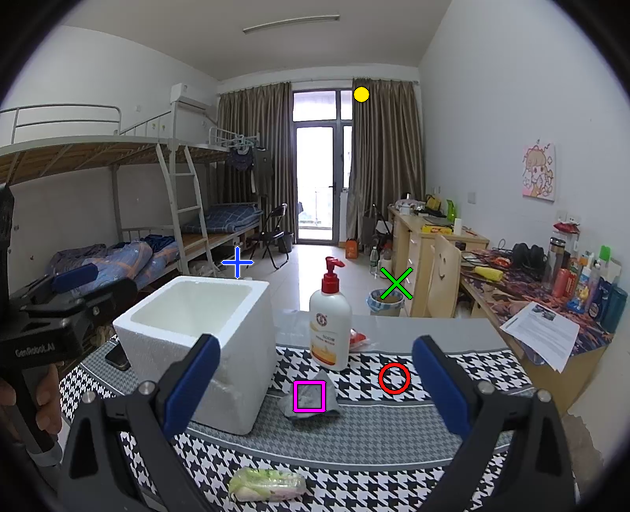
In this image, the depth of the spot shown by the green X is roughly 2.50m.
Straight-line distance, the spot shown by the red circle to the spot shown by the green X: 2.26m.
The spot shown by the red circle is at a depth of 0.36m.
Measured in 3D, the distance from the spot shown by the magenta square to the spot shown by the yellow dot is 3.84m.
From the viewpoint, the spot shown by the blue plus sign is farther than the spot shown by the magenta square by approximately 2.79m.
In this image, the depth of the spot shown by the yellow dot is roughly 2.87m.
